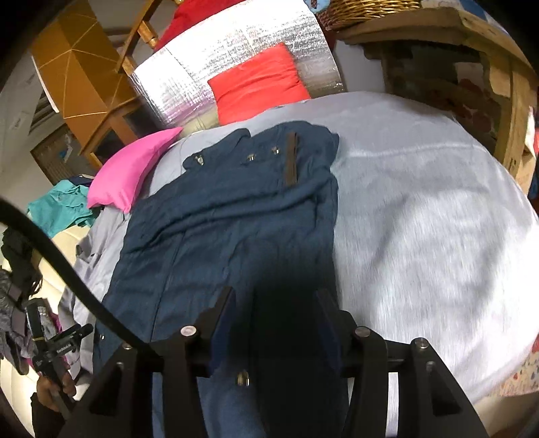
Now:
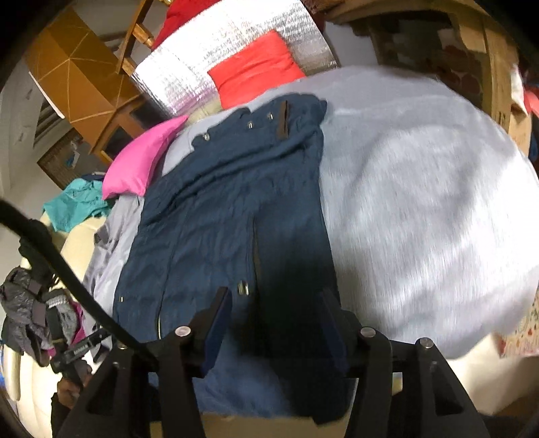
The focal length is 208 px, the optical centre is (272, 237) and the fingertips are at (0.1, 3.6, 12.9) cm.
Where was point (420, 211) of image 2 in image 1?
[441, 305]
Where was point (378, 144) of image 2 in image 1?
[403, 208]
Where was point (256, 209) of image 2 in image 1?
[256, 277]
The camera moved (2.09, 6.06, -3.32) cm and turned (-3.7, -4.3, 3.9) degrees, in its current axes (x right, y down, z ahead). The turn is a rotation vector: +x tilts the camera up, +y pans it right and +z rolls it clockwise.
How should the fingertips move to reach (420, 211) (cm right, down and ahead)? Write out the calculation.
Match in image 1: (441, 305)
Lens distortion: too large to triangulate
Estimated depth ≈ 14.5 cm
Right of the camera ≈ 12.8 cm
Down from the camera ≈ -2.2 cm
Offset = (right, down, depth) - fingertips = (12.8, -2.2, 14.5) - (0.1, 3.6, 12.9) = (12.7, -5.8, 1.6) cm
Between the fingers? no
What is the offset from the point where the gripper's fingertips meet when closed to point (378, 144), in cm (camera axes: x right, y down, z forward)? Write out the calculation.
Match in image 1: (403, 208)
Lens distortion: large, but it has little effect on this depth
Corrected for the turn = (403, 208) rotated by (3.7, 4.3, -3.9) degrees = (425, 182)
Shift in x = 425 - 378 = 47 px
Pixels from centre = 425 - 272 = 153 px
Depth = (focal length × move right - pixels from centre × move ahead) / shift = (208 × 2.09 - 153 × (-3.32)) / 47 = (434.72 - (-507.96)) / 47 = 942.68 / 47 = 20.1 cm
Right of the camera ≈ 12.3 cm
Down from the camera ≈ -10.9 cm
Offset = (right, down, depth) - fingertips = (12.3, -10.9, 20.1) - (0.1, 3.6, 12.9) = (12.2, -14.5, 7.2) cm
Between the fingers? no
